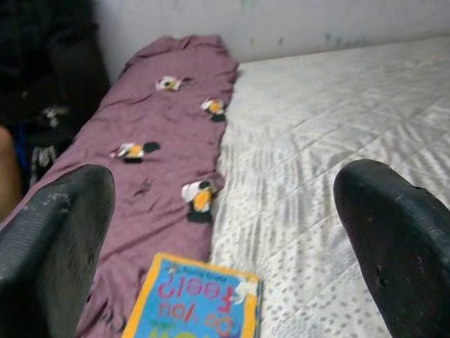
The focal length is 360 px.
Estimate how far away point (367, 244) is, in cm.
8.5
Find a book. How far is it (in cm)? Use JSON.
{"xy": [189, 314], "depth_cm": 46.5}
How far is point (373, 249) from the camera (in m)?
0.082
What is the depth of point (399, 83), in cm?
101.5
